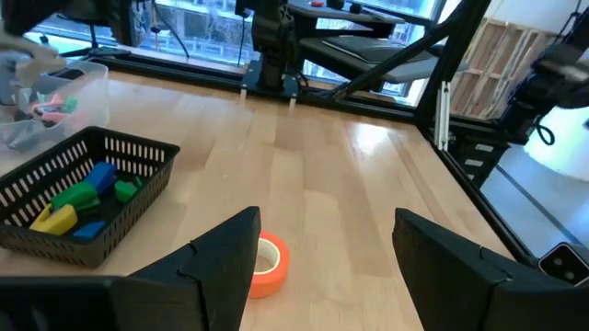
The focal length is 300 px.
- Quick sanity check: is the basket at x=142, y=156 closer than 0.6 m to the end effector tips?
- Yes.
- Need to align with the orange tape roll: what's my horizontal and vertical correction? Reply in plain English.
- Roughly 0.036 m left and 0.131 m down.
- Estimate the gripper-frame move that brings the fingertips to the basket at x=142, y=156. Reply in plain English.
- It's 0.197 m left, 0.053 m down and 0.241 m forward in the gripper's frame.
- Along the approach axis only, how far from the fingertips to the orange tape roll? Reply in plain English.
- It's 0.122 m.
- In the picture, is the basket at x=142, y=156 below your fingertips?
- No.
